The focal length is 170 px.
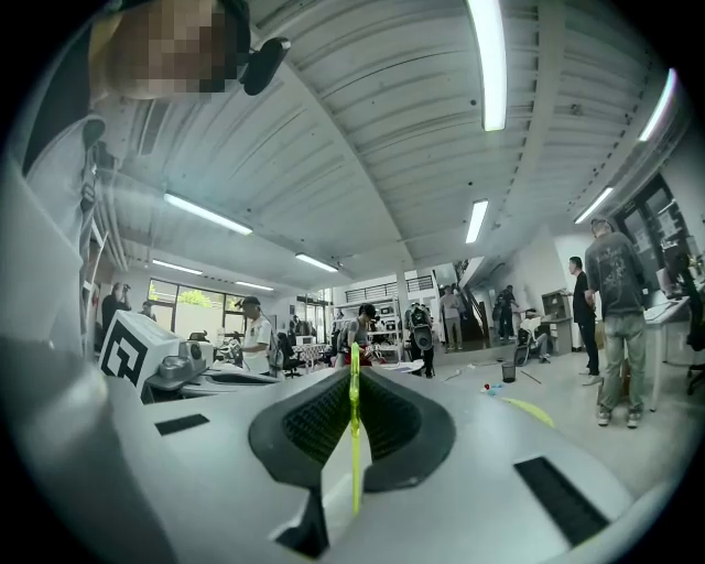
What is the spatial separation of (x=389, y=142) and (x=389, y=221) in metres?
1.25

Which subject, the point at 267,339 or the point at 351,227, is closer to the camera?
the point at 267,339

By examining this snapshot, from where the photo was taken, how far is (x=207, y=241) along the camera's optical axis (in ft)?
9.04

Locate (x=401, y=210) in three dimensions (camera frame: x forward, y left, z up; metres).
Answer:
(2.639, -0.791, 1.224)

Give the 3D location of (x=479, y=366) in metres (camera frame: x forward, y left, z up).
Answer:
(3.168, -2.960, -1.971)

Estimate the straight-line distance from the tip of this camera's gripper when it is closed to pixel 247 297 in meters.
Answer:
2.10

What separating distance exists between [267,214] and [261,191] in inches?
19.76

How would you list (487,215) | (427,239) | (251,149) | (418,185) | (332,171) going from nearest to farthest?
(251,149)
(332,171)
(418,185)
(487,215)
(427,239)

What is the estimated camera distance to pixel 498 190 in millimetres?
1989

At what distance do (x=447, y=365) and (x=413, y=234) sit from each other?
353.1 cm

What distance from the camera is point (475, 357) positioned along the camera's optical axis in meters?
3.61

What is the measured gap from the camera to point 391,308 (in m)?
4.33

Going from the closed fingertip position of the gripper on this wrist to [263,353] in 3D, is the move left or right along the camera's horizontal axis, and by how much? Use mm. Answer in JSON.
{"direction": "left", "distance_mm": 1019}

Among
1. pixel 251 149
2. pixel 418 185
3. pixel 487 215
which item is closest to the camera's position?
pixel 251 149

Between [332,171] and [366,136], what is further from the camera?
[332,171]

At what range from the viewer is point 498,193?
6.762 feet

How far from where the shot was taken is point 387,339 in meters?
4.91

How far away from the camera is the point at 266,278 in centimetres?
498.9

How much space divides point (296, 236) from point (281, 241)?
1.059 feet

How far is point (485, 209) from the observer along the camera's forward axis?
1871 millimetres

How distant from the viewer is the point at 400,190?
2180mm

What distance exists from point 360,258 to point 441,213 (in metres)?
2.29

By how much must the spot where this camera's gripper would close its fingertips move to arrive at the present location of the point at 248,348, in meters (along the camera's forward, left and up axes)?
(1.499, 1.177, -0.676)

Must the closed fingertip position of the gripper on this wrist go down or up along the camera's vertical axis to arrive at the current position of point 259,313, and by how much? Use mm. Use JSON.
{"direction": "down", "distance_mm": 306}

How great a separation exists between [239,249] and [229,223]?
60.51 inches

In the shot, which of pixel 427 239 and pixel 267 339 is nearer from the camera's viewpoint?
pixel 267 339

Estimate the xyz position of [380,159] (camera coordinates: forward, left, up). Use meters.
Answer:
(1.689, -0.304, 1.463)
